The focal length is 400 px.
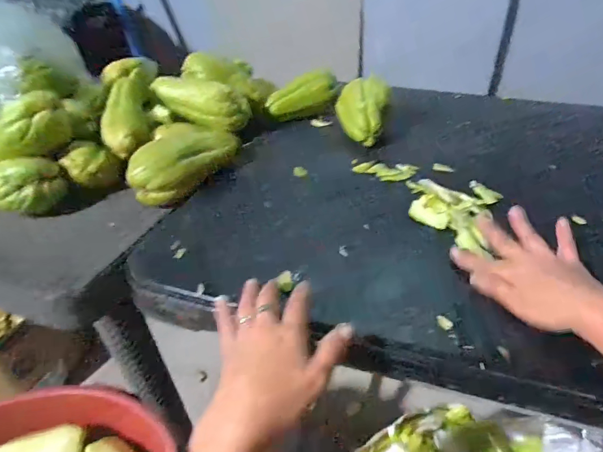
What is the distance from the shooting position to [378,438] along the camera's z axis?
62.1cm

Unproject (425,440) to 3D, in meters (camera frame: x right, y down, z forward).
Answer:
(0.191, 0.328, 0.601)

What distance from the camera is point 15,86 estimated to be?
56.7 centimetres

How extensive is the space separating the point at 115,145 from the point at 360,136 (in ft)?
1.244

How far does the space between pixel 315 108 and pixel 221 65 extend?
0.625ft

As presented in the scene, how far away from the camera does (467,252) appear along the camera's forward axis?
1.487ft

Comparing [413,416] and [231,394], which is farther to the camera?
[413,416]

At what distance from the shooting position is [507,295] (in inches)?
14.85

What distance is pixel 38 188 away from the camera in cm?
58.2

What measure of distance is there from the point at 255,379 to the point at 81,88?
66.2 cm

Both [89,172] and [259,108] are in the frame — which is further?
[259,108]

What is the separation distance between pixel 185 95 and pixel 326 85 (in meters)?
0.272

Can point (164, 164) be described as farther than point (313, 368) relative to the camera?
Yes

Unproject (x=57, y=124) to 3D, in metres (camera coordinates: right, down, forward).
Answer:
(-0.337, -0.142, 0.586)

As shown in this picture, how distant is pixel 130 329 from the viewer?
75.8 centimetres

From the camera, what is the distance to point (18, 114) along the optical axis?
1.843ft

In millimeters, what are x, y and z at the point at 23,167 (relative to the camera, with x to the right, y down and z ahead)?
(-372, -79, 568)

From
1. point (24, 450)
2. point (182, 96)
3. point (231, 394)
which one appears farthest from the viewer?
point (182, 96)

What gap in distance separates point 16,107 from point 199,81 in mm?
260

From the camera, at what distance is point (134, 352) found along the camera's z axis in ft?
2.507

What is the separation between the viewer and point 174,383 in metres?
0.826

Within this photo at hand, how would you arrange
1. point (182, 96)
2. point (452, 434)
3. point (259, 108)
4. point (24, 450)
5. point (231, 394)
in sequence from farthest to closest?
point (259, 108) → point (182, 96) → point (452, 434) → point (24, 450) → point (231, 394)

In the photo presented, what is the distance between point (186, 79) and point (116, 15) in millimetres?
1049
